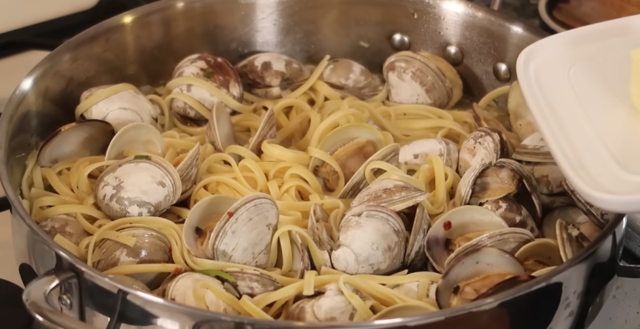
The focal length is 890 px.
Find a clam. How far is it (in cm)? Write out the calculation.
Pixel: (232, 224)
Endpoints: (182, 231), (275, 226)
Size in the image = sqrt((275 - 182)**2 + (231 - 226)**2) = 93 px
Real size ~ 5.2 cm
Distance = focal length * real size / size in the image = 890 * 5.2 / 93 = 49.8 cm
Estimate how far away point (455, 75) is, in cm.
64.5
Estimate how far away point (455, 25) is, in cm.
63.5
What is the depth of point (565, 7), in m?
0.674
